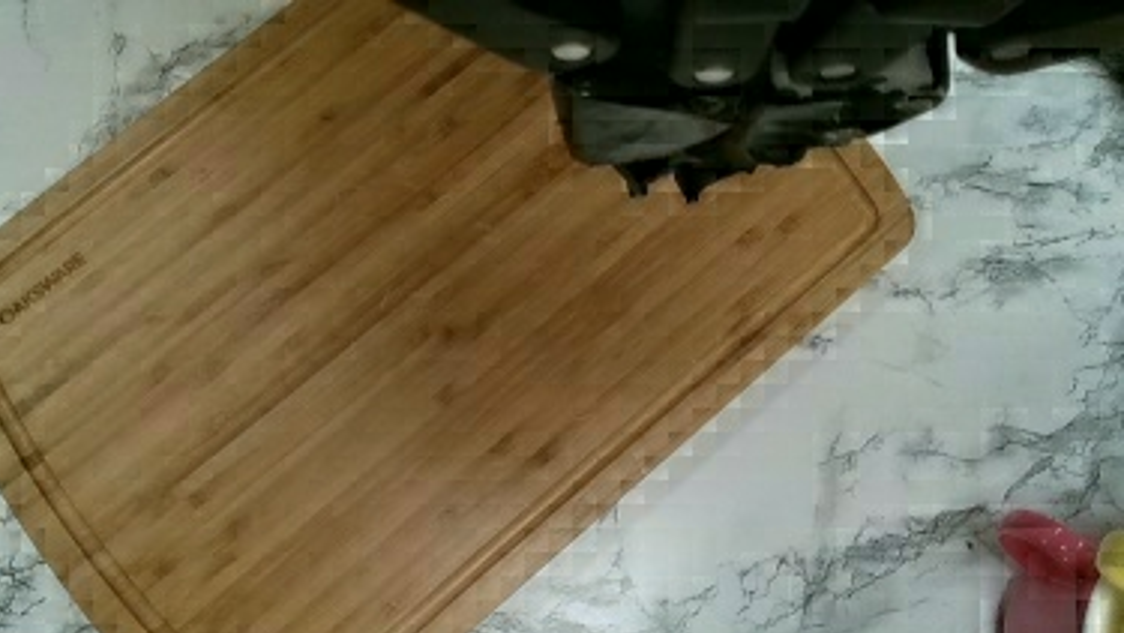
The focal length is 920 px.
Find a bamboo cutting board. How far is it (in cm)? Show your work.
Position in the image: (379, 373)
Edges: (202, 72), (596, 517)
Span in the image = √((596 - 202)² + (517 - 72)²) = 594 px
True span ≈ 29.7 cm
Distance from the camera = focal length · true span / span in the image = 920 · 29.7 / 594 = 46.0 cm
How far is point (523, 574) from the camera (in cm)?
41.8
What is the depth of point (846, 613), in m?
0.418
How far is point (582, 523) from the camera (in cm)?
42.1
